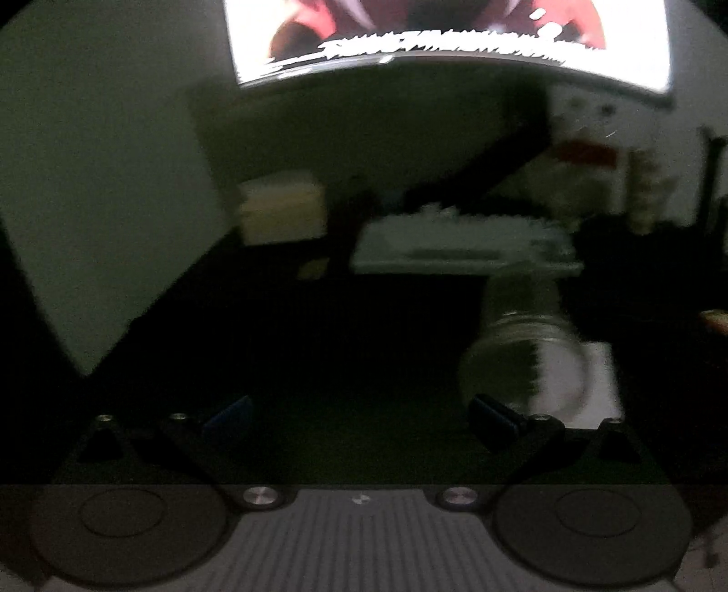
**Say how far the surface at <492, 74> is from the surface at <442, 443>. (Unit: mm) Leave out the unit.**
628

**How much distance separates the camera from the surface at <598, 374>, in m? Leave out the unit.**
0.241

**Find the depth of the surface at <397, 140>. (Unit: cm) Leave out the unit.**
61.0

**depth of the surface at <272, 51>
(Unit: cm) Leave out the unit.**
32.8

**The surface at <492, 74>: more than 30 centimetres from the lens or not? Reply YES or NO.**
YES.

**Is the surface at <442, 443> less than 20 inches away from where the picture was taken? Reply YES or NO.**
YES.

